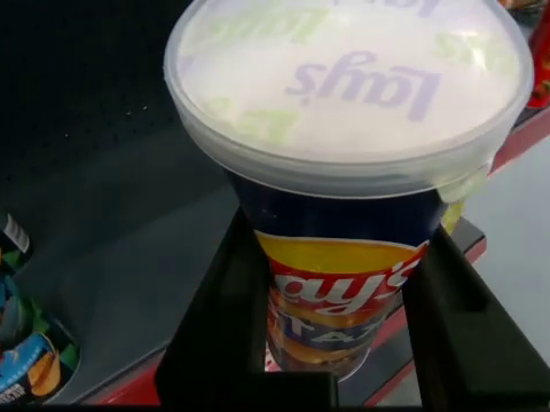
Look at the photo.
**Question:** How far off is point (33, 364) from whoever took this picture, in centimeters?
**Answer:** Roughly 24.7 cm from the viewpoint.

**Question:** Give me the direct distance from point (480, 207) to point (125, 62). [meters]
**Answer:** ~1.575 m

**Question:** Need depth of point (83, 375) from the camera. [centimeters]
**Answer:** Around 29.0 cm.

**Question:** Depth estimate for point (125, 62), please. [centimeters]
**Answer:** Estimated at 45.0 cm.

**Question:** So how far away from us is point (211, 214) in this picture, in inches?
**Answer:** It's about 15.7 in away.

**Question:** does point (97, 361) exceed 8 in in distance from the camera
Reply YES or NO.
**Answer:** YES

